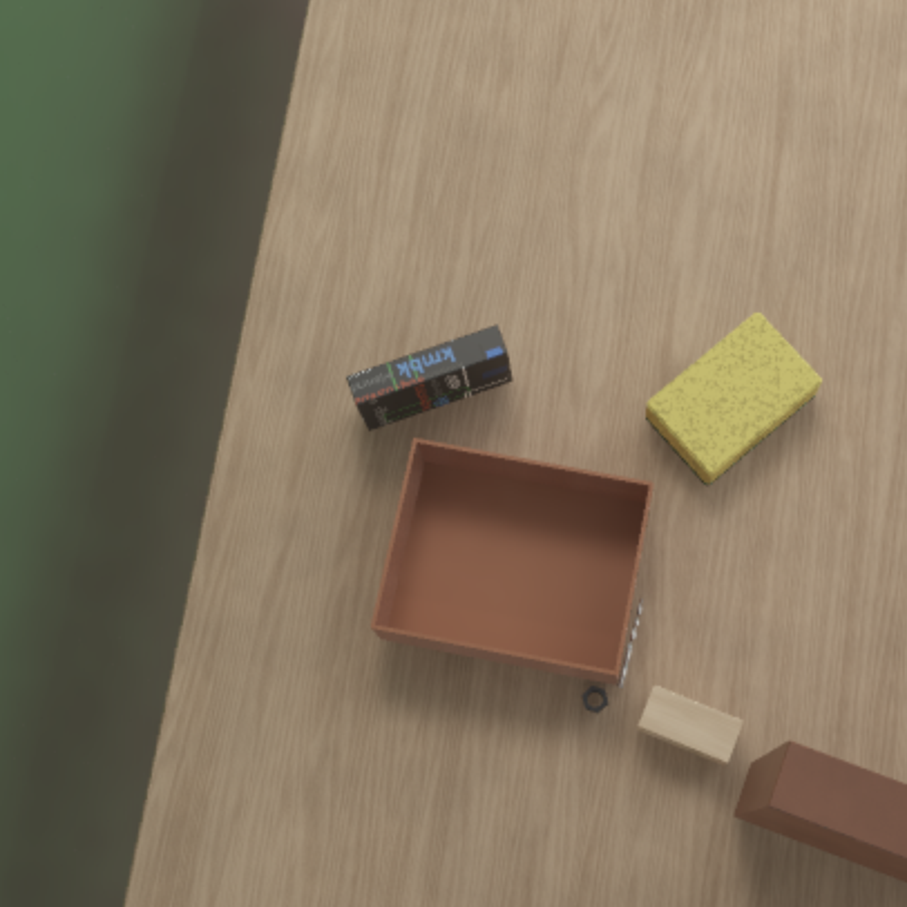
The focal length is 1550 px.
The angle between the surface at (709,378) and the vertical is 90 degrees.
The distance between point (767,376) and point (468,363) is 8.1 in.
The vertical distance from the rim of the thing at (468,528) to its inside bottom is 2.1 in.
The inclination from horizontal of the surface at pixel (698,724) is 0 degrees.
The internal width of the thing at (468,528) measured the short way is 4.9 in.
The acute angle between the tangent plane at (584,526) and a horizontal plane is 0 degrees.
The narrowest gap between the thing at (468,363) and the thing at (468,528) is 1.2 in.
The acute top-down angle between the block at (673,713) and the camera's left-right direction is 23 degrees.
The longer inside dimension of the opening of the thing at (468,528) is 6.2 in.
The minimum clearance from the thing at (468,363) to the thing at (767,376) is 3.8 in.
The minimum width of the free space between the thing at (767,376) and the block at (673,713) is 5.8 in.
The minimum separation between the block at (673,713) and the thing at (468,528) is 0.9 in.
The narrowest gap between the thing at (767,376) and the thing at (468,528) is 1.4 in.
